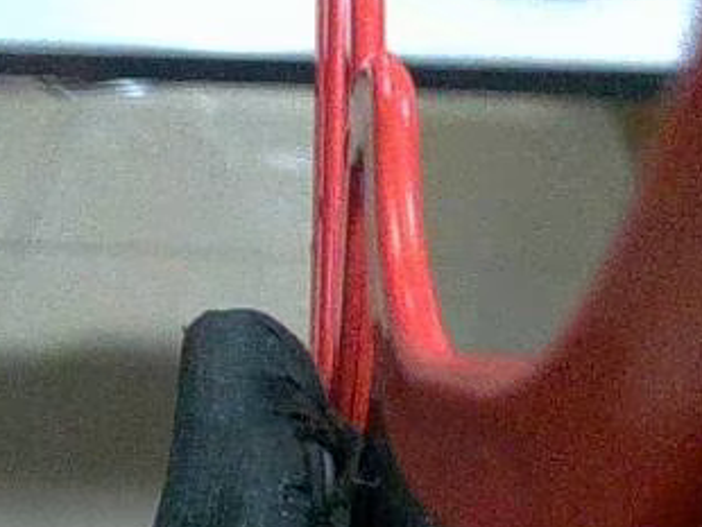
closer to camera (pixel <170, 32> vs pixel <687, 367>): Pixel <687, 367>
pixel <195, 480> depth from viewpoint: 0.068 metres
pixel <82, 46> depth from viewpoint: 0.343 metres
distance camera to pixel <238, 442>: 0.070 metres
